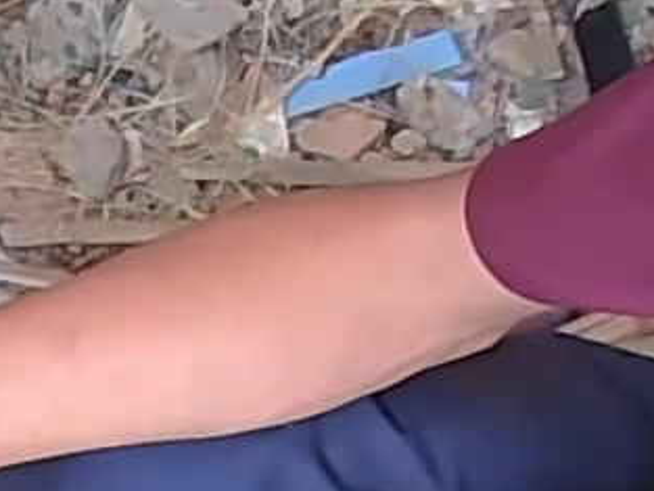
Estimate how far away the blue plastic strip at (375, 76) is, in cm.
123.3
